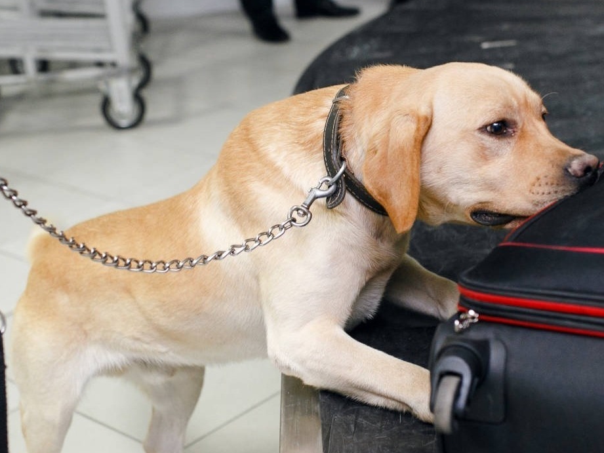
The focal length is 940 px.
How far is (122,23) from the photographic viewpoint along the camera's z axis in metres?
4.35

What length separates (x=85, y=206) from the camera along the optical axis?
3647 mm

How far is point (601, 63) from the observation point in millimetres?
2739

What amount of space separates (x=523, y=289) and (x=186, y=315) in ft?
2.48

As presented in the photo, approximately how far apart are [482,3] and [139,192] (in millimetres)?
1511

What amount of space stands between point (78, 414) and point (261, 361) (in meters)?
0.50

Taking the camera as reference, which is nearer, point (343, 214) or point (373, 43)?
point (343, 214)

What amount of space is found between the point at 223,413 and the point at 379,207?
105 cm

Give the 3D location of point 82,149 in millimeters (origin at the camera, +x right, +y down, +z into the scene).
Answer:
(-989, -347, 4348)

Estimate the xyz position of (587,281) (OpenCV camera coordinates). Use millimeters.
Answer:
(293, 56, 948)

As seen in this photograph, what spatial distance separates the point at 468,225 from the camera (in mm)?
2011

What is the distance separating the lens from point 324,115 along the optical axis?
153cm

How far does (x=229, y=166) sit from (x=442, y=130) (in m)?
0.39

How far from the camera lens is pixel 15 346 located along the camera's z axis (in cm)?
167

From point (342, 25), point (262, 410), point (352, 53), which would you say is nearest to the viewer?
point (262, 410)

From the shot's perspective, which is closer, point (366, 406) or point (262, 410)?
point (366, 406)

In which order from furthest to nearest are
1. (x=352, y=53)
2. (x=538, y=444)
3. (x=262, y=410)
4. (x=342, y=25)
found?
(x=342, y=25) > (x=352, y=53) > (x=262, y=410) > (x=538, y=444)

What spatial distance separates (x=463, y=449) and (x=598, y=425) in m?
0.16

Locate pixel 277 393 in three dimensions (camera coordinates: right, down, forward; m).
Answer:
(-0.06, 0.41, 2.34)

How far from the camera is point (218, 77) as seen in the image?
530 cm

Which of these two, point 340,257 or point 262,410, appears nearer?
point 340,257

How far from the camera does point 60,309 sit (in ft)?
5.41

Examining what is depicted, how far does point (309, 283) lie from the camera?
1409mm
